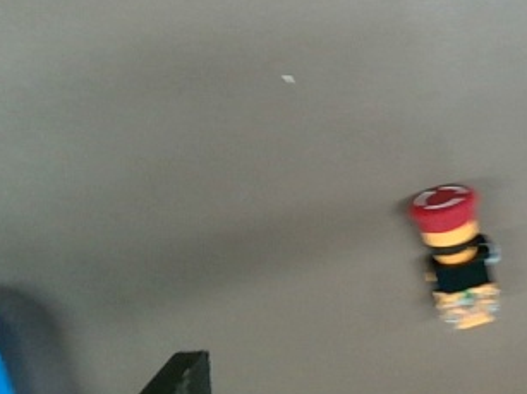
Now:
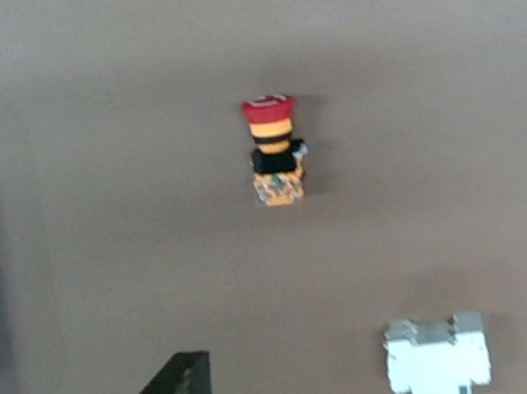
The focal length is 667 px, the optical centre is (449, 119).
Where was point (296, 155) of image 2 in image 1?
[488, 262]
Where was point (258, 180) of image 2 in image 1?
[444, 301]
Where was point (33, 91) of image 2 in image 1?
[128, 236]
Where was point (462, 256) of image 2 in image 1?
out of view
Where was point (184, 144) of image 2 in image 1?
[334, 268]
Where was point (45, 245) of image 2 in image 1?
out of view
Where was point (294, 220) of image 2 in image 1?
[481, 334]
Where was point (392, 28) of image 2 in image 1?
out of view
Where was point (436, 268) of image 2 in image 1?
out of view
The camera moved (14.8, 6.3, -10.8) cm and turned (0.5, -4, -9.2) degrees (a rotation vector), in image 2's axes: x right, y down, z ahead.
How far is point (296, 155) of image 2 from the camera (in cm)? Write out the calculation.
Same point in image 1: (488, 262)
Lens distortion: small
Corrected for the turn = (488, 262) rotated by (-0.5, 4, 9.2) degrees = (511, 277)
Shift in x = 511 - 296 = 215 px
Pixels from centre = 511 - 449 = 62 px
Depth = (focal length * move right - pixels from centre * move ahead) / shift = (667 * 14.8 - 62 * (-10.8)) / 215 = (9871.6 - (-669.6)) / 215 = 10541.2 / 215 = 49.0 cm
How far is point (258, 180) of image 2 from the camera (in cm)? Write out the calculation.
Same point in image 1: (444, 301)
Lens distortion: small
Corrected for the turn = (444, 301) rotated by (-0.5, 4, 9.2) degrees = (461, 308)
Shift in x = 461 - 258 = 203 px
Pixels from centre = 461 - 449 = 12 px
Depth = (focal length * move right - pixels from centre * move ahead) / shift = (667 * 14.8 - 12 * (-10.8)) / 203 = (9871.6 - (-129.6)) / 203 = 10001.2 / 203 = 49.3 cm
